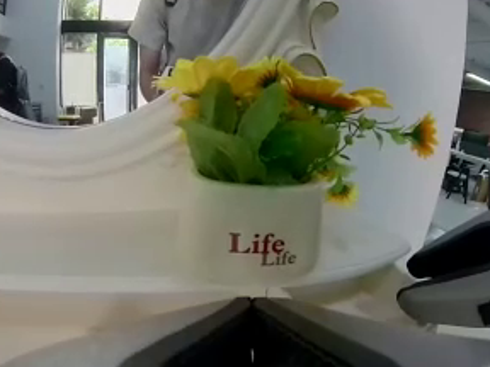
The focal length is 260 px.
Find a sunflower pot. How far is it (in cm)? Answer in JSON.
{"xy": [240, 233], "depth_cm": 17.4}
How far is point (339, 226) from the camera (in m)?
0.29
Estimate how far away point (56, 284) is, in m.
0.16
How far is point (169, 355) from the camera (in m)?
0.06
